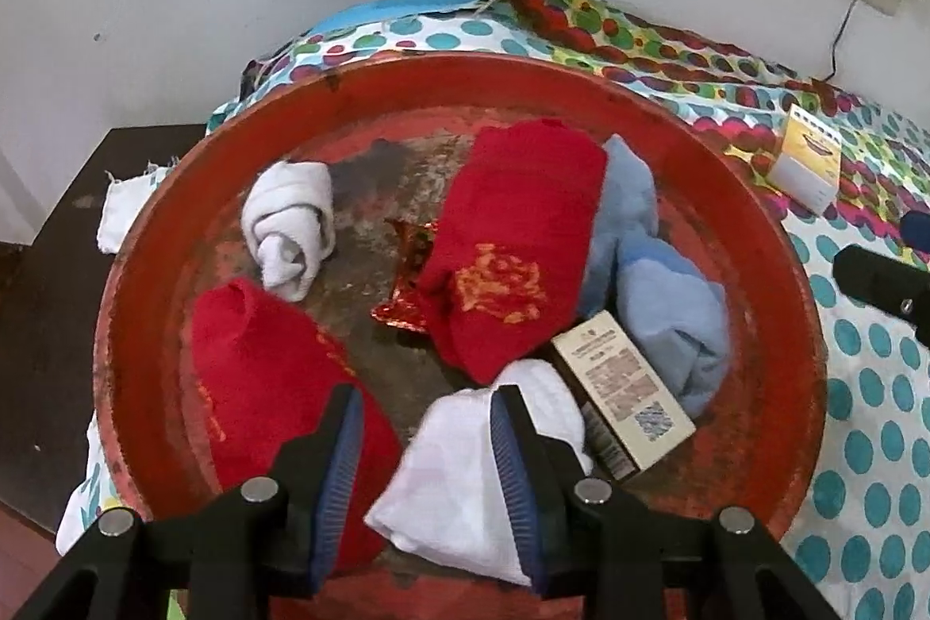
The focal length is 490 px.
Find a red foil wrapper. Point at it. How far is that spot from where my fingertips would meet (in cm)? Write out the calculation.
Where the fingertips would meet: pixel (423, 392), depth ≈ 13.1 cm
Red foil wrapper: pixel (400, 311), depth ≈ 20.1 cm
Forward = object depth - fingertip depth = 20.1 - 13.1 = 7.0 cm
Right of the fingertips ≈ -1.0 cm
Down from the fingertips ≈ -1.6 cm
Straight-line distance = √(forward² + right² + down²) = √(7.0² + (-1.0)² + (-1.6)²) = 7.2 cm
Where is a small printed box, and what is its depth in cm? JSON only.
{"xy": [633, 421], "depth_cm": 15.6}
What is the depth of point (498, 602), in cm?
14.4
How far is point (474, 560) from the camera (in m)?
0.123
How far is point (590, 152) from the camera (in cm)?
18.3
